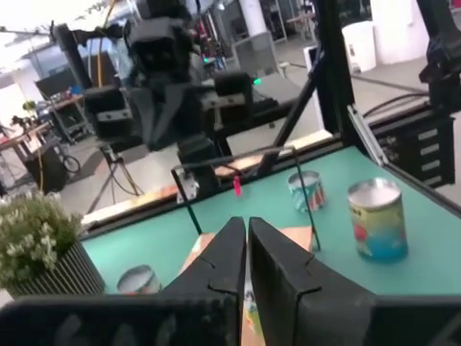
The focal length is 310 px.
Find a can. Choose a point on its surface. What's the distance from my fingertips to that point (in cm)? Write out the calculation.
Where the fingertips would meet: pixel (246, 230), depth ~ 11.0 cm
Can: pixel (374, 195), depth ~ 40.5 cm
Forward = object depth - fingertip depth = 40.5 - 11.0 = 29.5 cm
Right of the fingertips ~ 19.4 cm
Down from the fingertips ~ 0.6 cm
Straight-line distance = sqrt(forward**2 + right**2 + down**2) = sqrt(29.5**2 + 19.4**2 + 0.6**2) = 35.3 cm
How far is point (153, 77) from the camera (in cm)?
33.7
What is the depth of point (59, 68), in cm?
469.2
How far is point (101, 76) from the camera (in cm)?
118.5
